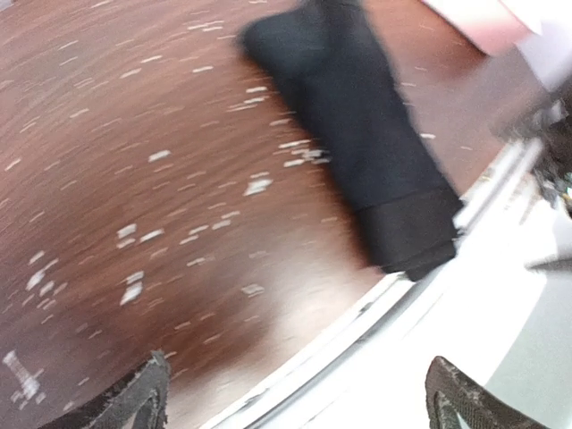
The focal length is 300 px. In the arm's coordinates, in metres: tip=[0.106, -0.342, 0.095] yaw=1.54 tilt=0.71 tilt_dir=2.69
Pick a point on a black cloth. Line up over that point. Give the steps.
Black cloth: pixel (320, 51)
Where the gripper would land: (252, 335)
Offset right in the image ≈ 0.035 m
Offset up in the image ≈ 0.188 m
Image right, in the arm's axes = (cos(yaw), sin(yaw)) = (cos(1.54), sin(1.54)) = (0.031, 1.000)
Image up, in the arm's axes = (-sin(yaw), cos(yaw)) = (-1.000, 0.031)
Move = offset right * image right + offset up * image up = 0.035 * (0.031, 1.000) + 0.188 * (-1.000, 0.031) = (-0.187, 0.041) m
New position = tip + move = (0.106, -0.342) + (-0.187, 0.041) = (-0.081, -0.301) m
Distance to move = sqrt((-0.187)^2 + 0.041^2) = 0.191 m
Lined up already (within 0.02 m)? 0.191 >= 0.02, so no
